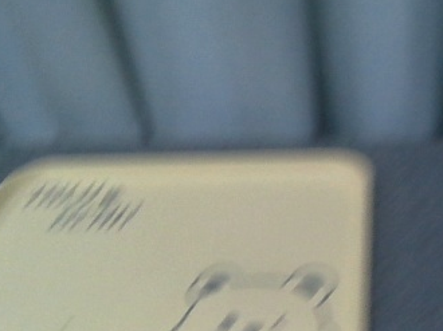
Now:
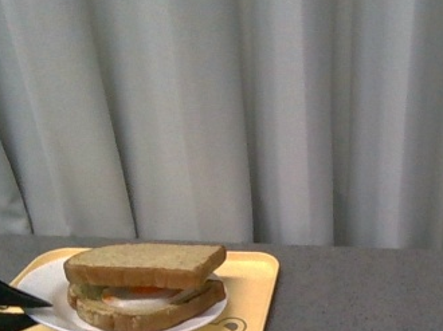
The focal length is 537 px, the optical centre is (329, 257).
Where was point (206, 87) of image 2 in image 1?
out of view
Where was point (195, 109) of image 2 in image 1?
out of view
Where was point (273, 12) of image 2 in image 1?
out of view
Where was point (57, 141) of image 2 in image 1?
out of view
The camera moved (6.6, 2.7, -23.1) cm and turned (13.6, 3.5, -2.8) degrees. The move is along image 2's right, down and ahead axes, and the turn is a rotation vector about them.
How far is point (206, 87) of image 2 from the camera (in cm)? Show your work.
In image 1: out of view, so can't triangulate
Estimated depth ≈ 61.9 cm
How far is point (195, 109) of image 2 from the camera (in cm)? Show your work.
In image 1: out of view, so can't triangulate
Estimated depth ≈ 62.8 cm
